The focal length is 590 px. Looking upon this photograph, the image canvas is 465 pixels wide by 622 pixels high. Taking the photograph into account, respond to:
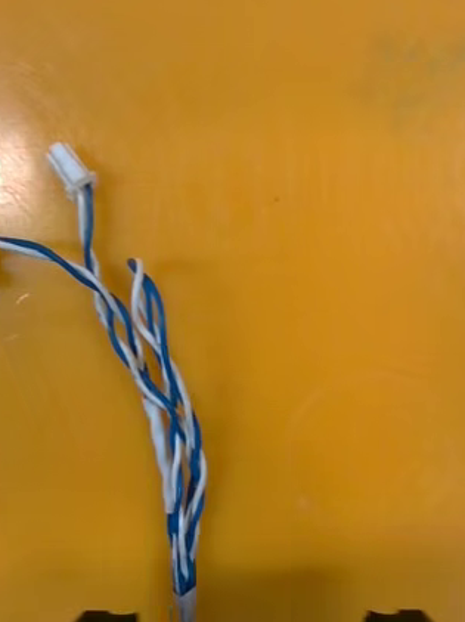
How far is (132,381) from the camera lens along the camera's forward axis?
0.378ft

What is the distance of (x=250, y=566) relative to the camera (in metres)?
0.118

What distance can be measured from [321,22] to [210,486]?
0.090 m

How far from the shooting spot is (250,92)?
0.108 metres

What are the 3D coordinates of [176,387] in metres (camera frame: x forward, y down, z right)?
(0.114, 0.015, -0.011)

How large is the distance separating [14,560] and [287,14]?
0.120 meters

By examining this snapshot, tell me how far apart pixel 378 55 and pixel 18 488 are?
109mm

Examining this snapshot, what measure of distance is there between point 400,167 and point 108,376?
0.068m

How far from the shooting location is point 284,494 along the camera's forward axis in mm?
116

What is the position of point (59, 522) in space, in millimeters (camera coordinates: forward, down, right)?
(119, 44, -36)

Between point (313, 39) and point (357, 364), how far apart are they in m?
0.060

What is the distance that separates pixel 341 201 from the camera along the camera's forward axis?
0.109 meters

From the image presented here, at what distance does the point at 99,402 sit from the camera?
0.116 m

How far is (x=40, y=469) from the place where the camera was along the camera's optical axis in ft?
0.388

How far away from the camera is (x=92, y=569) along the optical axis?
120 millimetres

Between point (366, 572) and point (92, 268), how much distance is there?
8.3cm

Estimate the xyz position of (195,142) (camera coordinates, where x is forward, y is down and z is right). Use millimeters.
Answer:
(109, -31, -7)

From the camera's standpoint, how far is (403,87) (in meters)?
0.106
